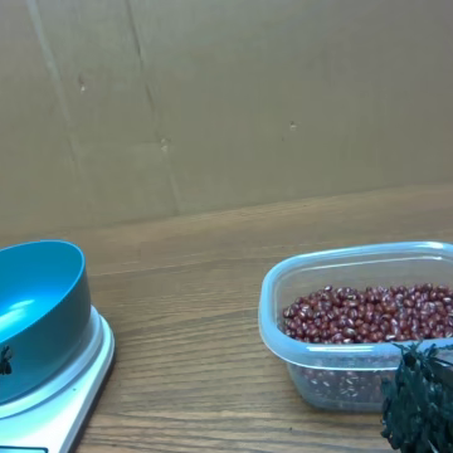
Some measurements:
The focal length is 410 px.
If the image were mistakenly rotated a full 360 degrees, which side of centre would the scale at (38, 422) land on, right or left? left
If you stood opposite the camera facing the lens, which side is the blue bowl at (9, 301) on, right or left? right
